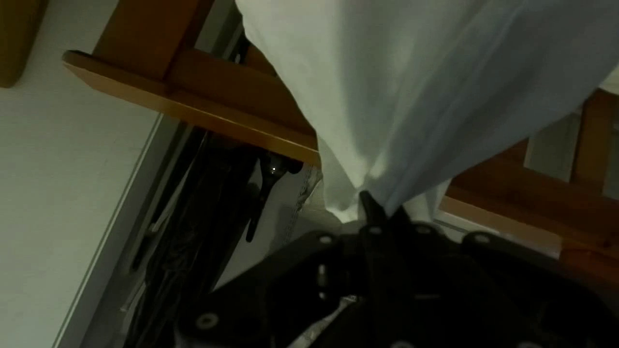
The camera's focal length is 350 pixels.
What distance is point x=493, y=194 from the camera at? 37.4 centimeters.
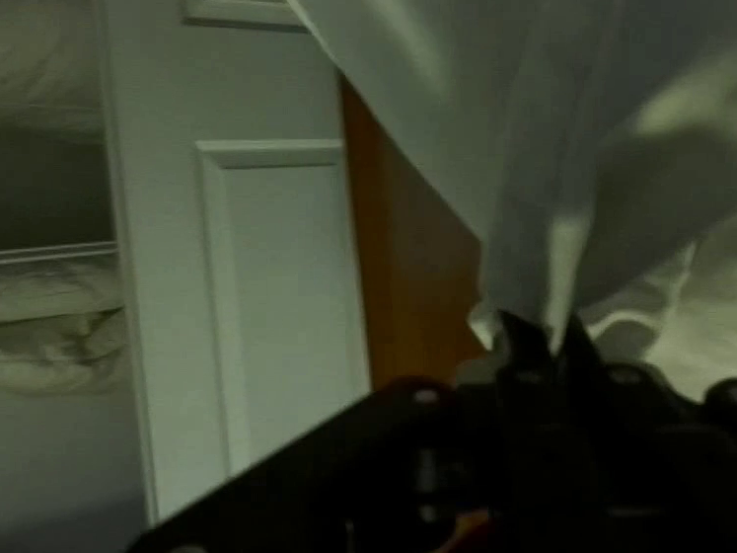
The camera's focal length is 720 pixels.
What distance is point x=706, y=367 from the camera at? 19.4 centimeters.
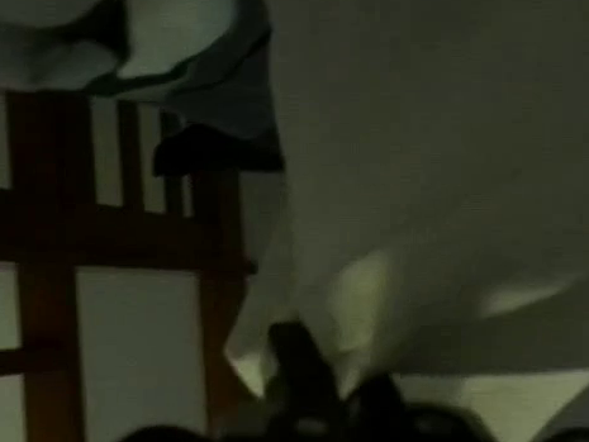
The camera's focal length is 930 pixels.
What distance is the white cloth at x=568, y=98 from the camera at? 14.3 centimeters.
